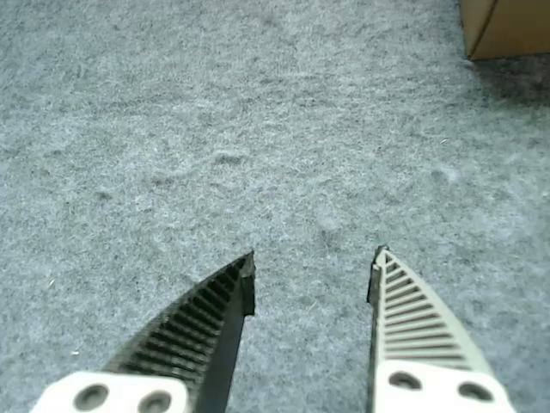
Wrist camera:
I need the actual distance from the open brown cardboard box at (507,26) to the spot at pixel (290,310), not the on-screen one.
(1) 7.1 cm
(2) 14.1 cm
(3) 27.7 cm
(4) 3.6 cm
2
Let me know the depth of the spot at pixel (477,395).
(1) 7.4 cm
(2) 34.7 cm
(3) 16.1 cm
1
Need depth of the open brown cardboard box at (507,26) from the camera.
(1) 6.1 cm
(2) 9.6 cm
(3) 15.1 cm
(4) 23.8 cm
3
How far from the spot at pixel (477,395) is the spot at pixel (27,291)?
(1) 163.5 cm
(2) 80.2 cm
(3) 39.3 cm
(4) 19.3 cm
4
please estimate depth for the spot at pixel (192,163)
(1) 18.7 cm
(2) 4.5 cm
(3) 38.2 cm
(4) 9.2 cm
1
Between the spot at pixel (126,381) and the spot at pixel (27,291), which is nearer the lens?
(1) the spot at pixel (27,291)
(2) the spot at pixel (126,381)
2
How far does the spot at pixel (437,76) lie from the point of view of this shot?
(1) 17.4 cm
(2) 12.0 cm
1
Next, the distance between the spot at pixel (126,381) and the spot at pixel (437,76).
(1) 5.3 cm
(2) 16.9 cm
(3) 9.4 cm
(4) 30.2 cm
2
